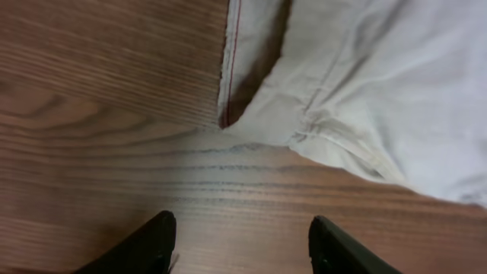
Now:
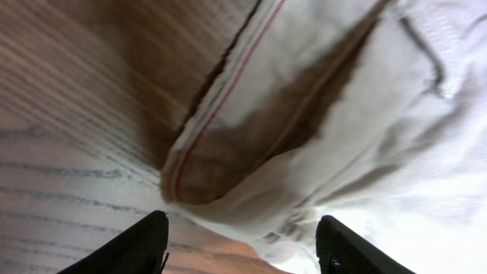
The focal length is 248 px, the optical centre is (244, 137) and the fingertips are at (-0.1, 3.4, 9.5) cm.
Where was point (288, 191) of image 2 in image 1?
[286, 98]
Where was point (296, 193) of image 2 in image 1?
[297, 99]
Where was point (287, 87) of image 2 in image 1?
[268, 36]
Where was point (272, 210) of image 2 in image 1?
[284, 115]
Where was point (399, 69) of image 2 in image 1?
out of view
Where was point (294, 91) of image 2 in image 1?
[272, 38]
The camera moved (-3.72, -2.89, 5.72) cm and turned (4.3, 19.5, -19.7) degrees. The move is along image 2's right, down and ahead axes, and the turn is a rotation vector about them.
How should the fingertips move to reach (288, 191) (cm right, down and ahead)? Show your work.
Match in image 1: (286, 98)
Lens distortion: small
Without the rotation = (286, 98) rotated by (-4.3, -19.5, 19.7) degrees = (210, 119)
Shift in x = 210 - 288 = -78 px
Pixels from centre = 210 - 244 = -34 px
Depth = (focal length * move right - pixels from centre * move ahead) / shift = (248 * (-3.72) - (-34) * 5.72) / (-78) = (-922.56 - (-194.48)) / (-78) = -728.08 / (-78) = 9.3 cm
Right of the camera = (x - centre x) * depth / focal length = (288 - 244) * 9.3 / 248 = 1.7 cm
Down from the camera = (y - centre y) * depth / focal length = (191 - 137) * 9.3 / 248 = 2.0 cm
From the fingertips = (right, down, depth) - fingertips = (1.7, 2.0, 9.3) - (-0.1, 3.4, 9.5) = (1.8, -1.4, -0.2) cm
Would the fingertips close on that exact spot? maybe
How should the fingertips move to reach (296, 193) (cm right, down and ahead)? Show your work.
Match in image 1: (297, 99)
Lens distortion: small
Without the rotation = (297, 99) rotated by (-4.3, -19.5, 19.7) degrees = (219, 123)
Shift in x = 219 - 296 = -77 px
Pixels from centre = 219 - 244 = -25 px
Depth = (focal length * move right - pixels from centre * move ahead) / shift = (248 * (-3.72) - (-25) * 5.72) / (-77) = (-922.56 - (-143)) / (-77) = -779.56 / (-77) = 10.1 cm
Right of the camera = (x - centre x) * depth / focal length = (296 - 244) * 10.1 / 248 = 2.1 cm
Down from the camera = (y - centre y) * depth / focal length = (193 - 137) * 10.1 / 248 = 2.3 cm
From the fingertips = (right, down, depth) - fingertips = (2.1, 2.3, 10.1) - (-0.1, 3.4, 9.5) = (2.2, -1.1, 0.6) cm
Would the fingertips close on that exact spot? maybe
